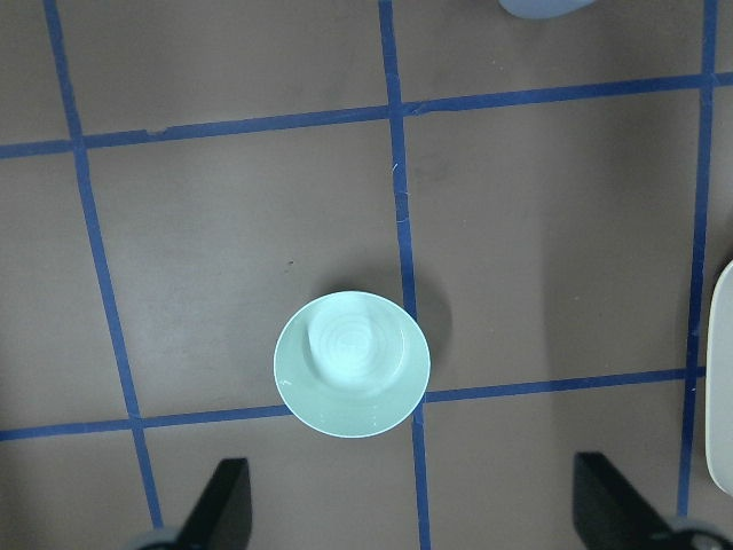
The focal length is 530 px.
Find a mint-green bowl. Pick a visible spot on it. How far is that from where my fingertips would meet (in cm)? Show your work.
Where the fingertips would meet: pixel (408, 466), depth ~ 16.0 cm
Mint-green bowl: pixel (351, 362), depth ~ 45.0 cm
Ahead = object depth - fingertip depth = 45.0 - 16.0 = 29.0 cm
Right of the fingertips ~ -2.7 cm
Down from the fingertips ~ 1.6 cm
Distance = sqrt(ahead**2 + right**2 + down**2) = sqrt(29.0**2 + (-2.7)**2 + 1.6**2) = 29.2 cm
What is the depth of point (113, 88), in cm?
39.8
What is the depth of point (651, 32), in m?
0.391
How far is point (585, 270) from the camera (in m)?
0.434
